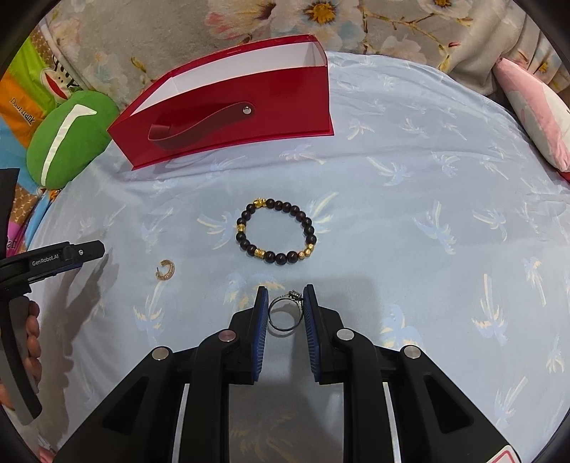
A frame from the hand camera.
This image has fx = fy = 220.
Guess how far the point at 388,296 is from the lens. (Unit: centimeters) -> ~13.1 centimetres
Guess how far the point at 171,76 is from the lens. (Unit: centimeters) -> ~34.6 centimetres
Guess how far the point at 281,56 is from the lens. (Unit: centimeters) -> ~32.8 centimetres
Guess how far the point at 343,134 is from the lens. (Unit: centimeters) -> ~24.5 centimetres
Guess how far the point at 351,139 is from the lens. (Unit: centimeters) -> ~23.6 centimetres
